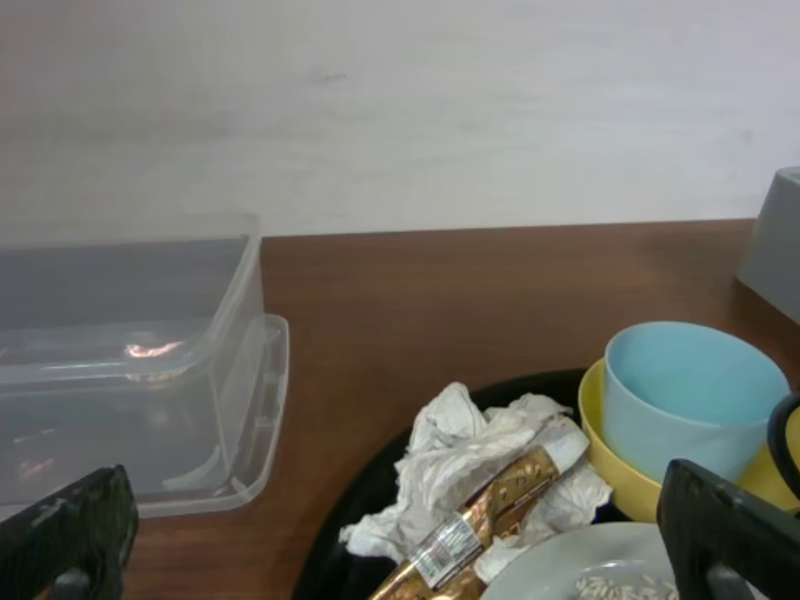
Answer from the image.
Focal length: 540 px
[INFO] range to the white plate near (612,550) from gripper tips: 19.9 cm
[INFO] range to the black round tray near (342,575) from gripper tips: 18.9 cm
